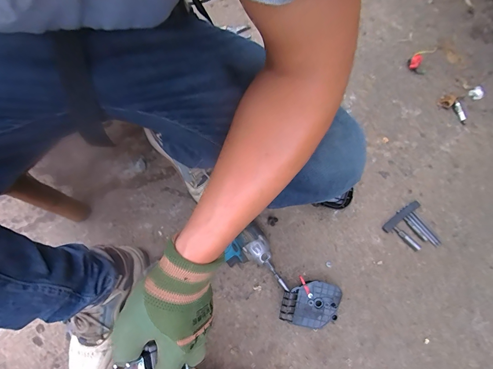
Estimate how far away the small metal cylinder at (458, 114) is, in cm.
61.6
